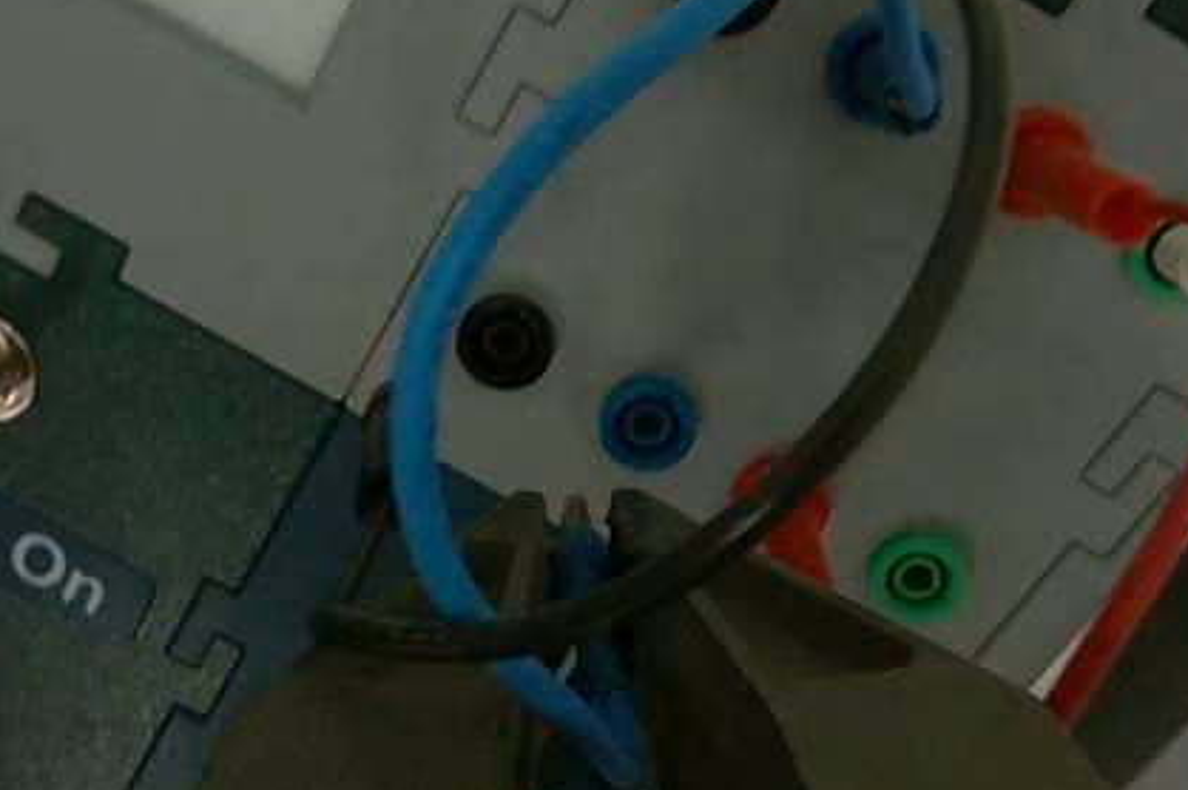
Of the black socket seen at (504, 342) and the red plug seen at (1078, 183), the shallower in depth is the red plug.
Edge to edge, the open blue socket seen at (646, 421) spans 0.014 m.
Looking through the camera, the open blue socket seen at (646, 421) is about 0.173 m away.
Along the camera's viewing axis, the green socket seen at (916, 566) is 0.175 m out.
